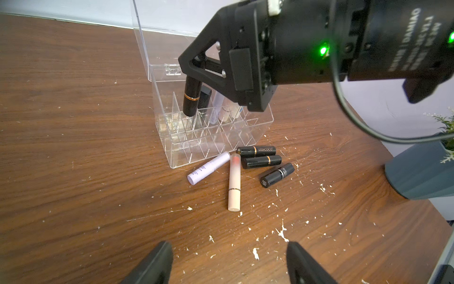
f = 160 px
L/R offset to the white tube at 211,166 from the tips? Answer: Roughly 25 millimetres to the left for the white tube at 211,166.
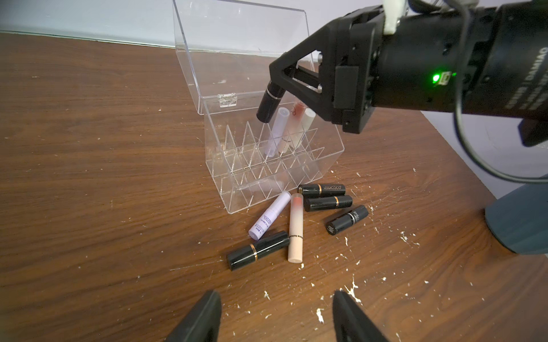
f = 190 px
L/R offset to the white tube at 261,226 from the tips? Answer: Roughly 16 millimetres to the left for the white tube at 261,226.
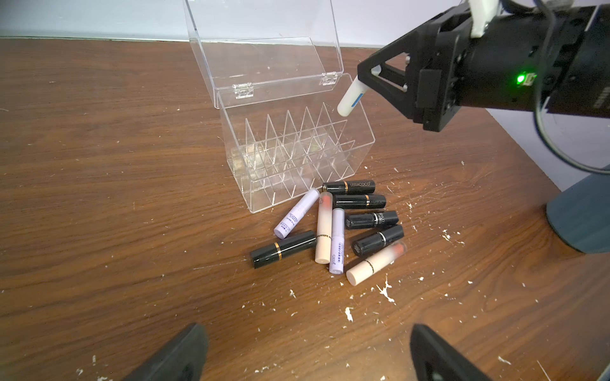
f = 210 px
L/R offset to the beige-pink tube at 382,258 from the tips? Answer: Roughly 99 millimetres to the right for the beige-pink tube at 382,258.
